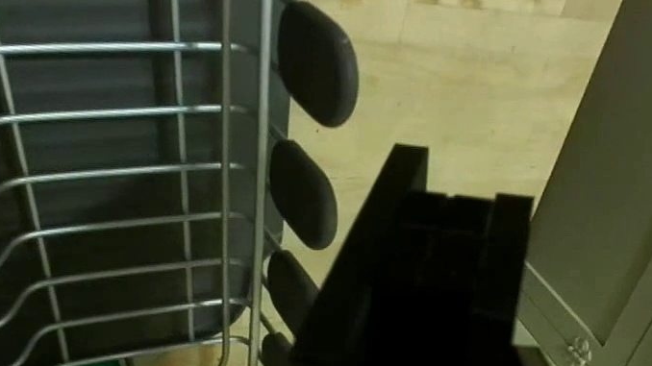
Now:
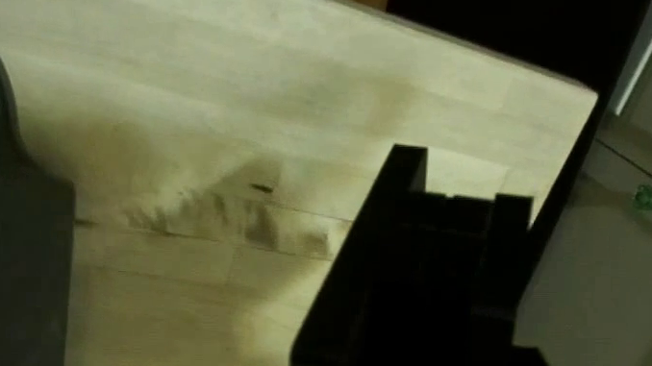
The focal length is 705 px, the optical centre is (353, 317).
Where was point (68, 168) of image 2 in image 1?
out of view
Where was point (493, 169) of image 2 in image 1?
out of view
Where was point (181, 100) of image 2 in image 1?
out of view
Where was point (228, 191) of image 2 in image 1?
out of view
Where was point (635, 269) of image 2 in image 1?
out of view
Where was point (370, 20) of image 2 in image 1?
out of view
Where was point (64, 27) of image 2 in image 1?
out of view
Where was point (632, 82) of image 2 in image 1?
out of view
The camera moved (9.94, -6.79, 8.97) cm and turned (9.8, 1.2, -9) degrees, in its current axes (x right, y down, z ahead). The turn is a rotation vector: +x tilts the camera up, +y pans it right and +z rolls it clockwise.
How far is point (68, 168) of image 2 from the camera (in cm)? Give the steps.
Match in image 1: out of view, so can't triangulate
Depth by eye ≈ 29.2 cm
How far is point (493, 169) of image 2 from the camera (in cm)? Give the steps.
Match in image 1: out of view, so can't triangulate
Depth by eye ≈ 35.5 cm
